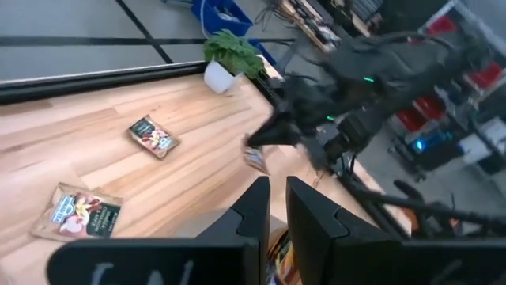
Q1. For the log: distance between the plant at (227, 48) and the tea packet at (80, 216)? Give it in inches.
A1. Around 15.7in.

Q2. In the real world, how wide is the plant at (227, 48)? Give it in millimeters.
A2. roughly 71mm

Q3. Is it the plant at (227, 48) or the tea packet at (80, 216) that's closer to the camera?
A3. The tea packet is nearer.

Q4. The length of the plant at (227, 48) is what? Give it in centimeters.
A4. It's about 13.6cm long.

